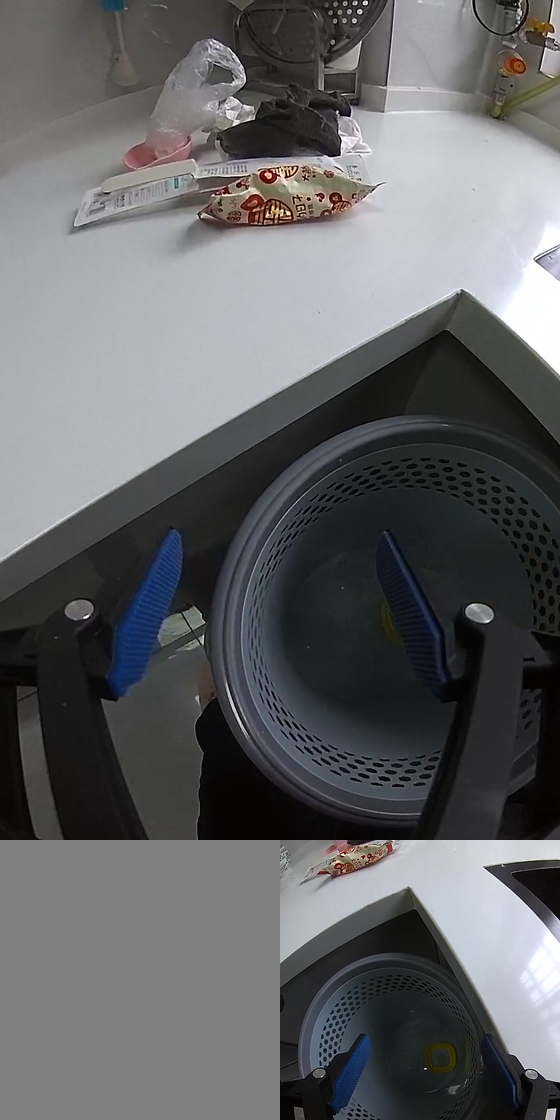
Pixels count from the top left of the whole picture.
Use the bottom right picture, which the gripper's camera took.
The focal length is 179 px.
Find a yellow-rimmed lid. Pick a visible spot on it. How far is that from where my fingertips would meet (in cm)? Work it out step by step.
Where the fingertips would meet: pixel (427, 1044), depth ≈ 12.9 cm
Yellow-rimmed lid: pixel (440, 1057), depth ≈ 40.0 cm
Forward = object depth - fingertip depth = 40.0 - 12.9 = 27.1 cm
Right of the fingertips ≈ 3.3 cm
Down from the fingertips ≈ 11.1 cm
Distance = √(forward² + right² + down²) = √(27.1² + 3.3² + 11.1²) = 29.5 cm
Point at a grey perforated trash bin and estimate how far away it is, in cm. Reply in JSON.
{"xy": [378, 965], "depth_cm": 22.9}
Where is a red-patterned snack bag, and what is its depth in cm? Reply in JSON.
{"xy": [358, 860], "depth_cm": 19.5}
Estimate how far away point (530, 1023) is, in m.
0.10
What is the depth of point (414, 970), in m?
0.22
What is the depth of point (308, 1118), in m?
0.04
